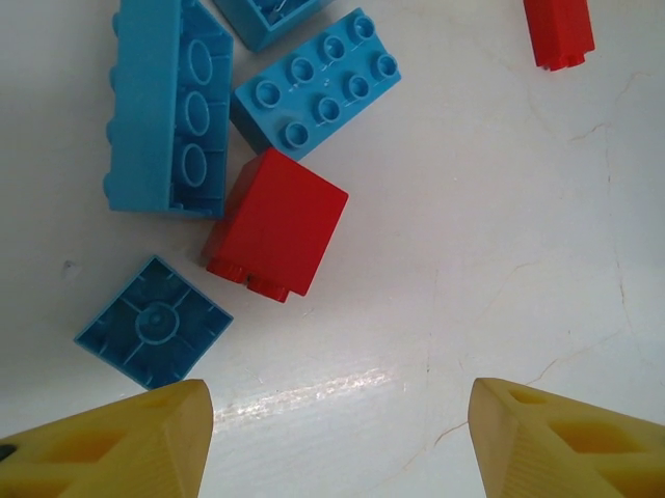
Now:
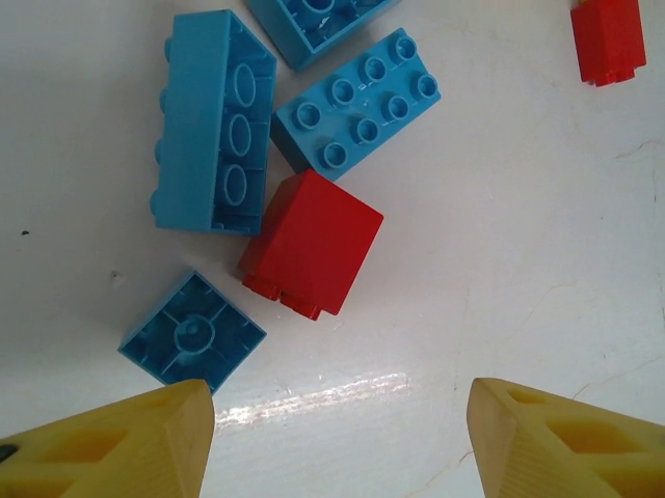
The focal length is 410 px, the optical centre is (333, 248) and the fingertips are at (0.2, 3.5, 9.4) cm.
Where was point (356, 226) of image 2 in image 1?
[321, 205]
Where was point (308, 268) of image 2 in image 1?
[273, 247]
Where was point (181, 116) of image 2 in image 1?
[133, 94]
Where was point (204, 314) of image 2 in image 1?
[166, 302]
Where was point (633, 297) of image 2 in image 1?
[593, 274]
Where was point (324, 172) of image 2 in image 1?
[287, 152]
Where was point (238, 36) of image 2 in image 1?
[191, 11]
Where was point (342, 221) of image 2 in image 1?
[306, 199]
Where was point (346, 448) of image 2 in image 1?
[321, 435]
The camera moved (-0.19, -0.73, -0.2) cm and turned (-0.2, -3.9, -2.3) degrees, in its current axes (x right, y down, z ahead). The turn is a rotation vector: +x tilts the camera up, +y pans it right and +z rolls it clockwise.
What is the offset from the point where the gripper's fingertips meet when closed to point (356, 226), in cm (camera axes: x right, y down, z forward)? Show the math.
In image 1: (321, 205)
Lens distortion: small
Without the rotation = (321, 205) rotated by (0.2, 3.9, 2.3) degrees = (351, 204)
Parallax in y = 204 - 226 = -22 px
Pixels from centre = 204 - 248 = -44 px
Depth = (focal length * move down - pixels from centre * move ahead) / parallax = (410 * (-0.73) - (-44) * (-0.2)) / (-22) = (-299.3 - 8.8) / (-22) = -308.1 / (-22) = 14.0 cm
Right of the camera = (x - centre x) * depth / focal length = (356 - 333) * 14.0 / 410 = 0.8 cm
Down from the camera = (y - centre y) * depth / focal length = (226 - 248) * 14.0 / 410 = -0.8 cm
Offset = (right, down, depth) - fingertips = (0.8, -0.8, 14.0) - (0.2, 3.5, 9.4) = (0.6, -4.3, 4.6) cm
Would the fingertips close on that exact spot? no
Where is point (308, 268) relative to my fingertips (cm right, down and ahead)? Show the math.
In image 1: (273, 247)
Lens distortion: small
Without the rotation = (273, 247) rotated by (0.2, 3.9, 2.3) degrees = (301, 244)
Parallax in y = 244 - 268 = -24 px
Pixels from centre = 244 - 248 = -4 px
Depth = (focal length * move down - pixels from centre * move ahead) / parallax = (410 * (-0.73) - (-4) * (-0.2)) / (-24) = (-299.3 - 0.8) / (-24) = -300.1 / (-24) = 12.5 cm
Right of the camera = (x - centre x) * depth / focal length = (308 - 333) * 12.5 / 410 = -0.8 cm
Down from the camera = (y - centre y) * depth / focal length = (268 - 248) * 12.5 / 410 = 0.6 cm
Offset = (right, down, depth) - fingertips = (-0.8, 0.6, 12.5) - (0.2, 3.5, 9.4) = (-1.0, -2.9, 3.1) cm
Would the fingertips close on that exact spot? no
